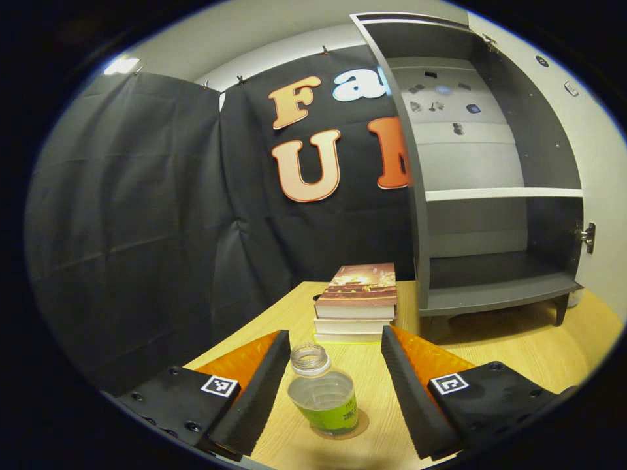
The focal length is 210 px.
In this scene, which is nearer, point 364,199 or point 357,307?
point 357,307

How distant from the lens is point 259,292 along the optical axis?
1.012 m

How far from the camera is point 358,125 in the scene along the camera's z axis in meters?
0.684

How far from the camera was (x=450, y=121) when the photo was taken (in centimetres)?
43.6

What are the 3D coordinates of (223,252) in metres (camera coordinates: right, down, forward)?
(-0.415, 0.093, 0.897)

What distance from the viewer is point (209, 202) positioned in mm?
867

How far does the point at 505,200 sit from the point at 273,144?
0.939 meters

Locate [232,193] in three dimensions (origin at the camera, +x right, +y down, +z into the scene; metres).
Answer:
(-0.402, -0.228, 0.952)

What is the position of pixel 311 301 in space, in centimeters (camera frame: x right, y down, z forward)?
(-1.0, 27.4, 71.9)

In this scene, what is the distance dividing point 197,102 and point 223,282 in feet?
3.561

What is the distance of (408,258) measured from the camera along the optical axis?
0.725 metres

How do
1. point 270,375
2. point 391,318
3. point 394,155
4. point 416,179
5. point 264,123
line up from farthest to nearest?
1. point 264,123
2. point 394,155
3. point 391,318
4. point 416,179
5. point 270,375

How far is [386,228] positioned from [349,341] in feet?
1.552

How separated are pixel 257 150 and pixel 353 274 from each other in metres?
0.796

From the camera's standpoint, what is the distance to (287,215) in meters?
0.924

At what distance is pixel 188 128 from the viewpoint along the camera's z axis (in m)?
0.763

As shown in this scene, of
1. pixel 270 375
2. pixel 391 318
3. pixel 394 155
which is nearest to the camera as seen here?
pixel 270 375

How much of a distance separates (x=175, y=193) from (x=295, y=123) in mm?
621

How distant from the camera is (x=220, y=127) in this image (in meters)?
0.919

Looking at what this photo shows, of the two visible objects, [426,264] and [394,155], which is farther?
[394,155]

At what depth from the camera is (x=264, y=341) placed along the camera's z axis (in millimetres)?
121

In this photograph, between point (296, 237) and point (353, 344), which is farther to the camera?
point (296, 237)

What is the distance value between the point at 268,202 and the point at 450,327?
0.906 m
